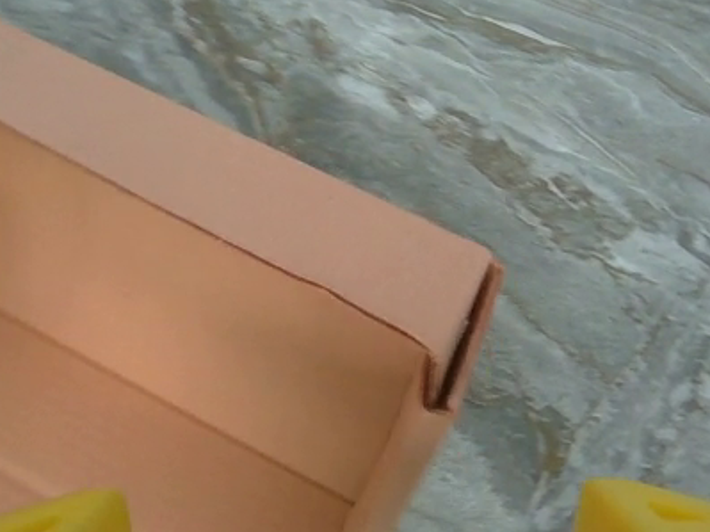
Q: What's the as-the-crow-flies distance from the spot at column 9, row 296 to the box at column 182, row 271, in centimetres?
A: They're about 6.5 centimeters apart.
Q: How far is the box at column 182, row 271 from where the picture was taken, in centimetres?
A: I'd estimate 18.0 centimeters.
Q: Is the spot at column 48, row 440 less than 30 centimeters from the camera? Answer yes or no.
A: Yes.
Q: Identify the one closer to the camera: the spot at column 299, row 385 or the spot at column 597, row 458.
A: The spot at column 299, row 385 is in front.
